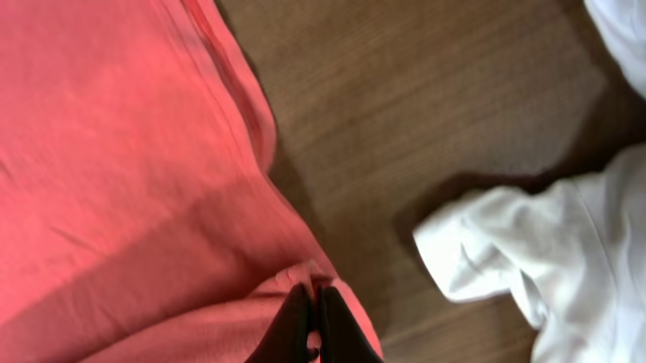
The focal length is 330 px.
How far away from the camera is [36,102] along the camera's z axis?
0.193 metres

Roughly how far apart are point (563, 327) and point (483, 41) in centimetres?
13.9

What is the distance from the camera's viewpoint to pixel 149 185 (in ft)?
0.631

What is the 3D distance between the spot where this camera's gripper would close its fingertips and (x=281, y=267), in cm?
10.0

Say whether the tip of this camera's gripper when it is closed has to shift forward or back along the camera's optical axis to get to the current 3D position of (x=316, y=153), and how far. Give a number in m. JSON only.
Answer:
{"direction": "forward", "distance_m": 0.083}

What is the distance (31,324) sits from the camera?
220 mm

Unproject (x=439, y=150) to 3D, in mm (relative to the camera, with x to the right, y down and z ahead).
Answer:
(62, -15, 170)

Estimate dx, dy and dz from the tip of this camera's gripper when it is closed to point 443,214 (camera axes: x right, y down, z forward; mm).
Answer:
(62, -18, 69)

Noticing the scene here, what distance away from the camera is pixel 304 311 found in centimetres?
7.5

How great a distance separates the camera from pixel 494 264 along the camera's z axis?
16.4cm

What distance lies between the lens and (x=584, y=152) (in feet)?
0.529

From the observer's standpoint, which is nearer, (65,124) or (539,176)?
(539,176)

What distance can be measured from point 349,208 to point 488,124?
8.3 centimetres

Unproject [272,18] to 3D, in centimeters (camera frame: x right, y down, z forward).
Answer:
(-2.5, -8.4, 16.9)

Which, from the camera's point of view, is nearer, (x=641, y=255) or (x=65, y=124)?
(x=641, y=255)

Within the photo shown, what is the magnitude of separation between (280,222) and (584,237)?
148 millimetres

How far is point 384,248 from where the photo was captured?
0.598 ft

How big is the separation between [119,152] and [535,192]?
232mm

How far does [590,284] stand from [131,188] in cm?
24.1

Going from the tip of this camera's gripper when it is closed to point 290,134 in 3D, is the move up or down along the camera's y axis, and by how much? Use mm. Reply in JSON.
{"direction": "up", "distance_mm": 60}

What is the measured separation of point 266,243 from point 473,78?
141 millimetres

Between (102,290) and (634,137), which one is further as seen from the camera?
(102,290)

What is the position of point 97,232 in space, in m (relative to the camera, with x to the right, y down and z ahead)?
(-0.138, 0.032, 0.201)

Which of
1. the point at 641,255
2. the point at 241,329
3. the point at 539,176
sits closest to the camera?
the point at 641,255

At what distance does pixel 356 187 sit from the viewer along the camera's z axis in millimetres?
178

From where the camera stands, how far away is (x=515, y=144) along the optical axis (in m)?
0.165

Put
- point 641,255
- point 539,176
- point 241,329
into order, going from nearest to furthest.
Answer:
point 641,255, point 539,176, point 241,329
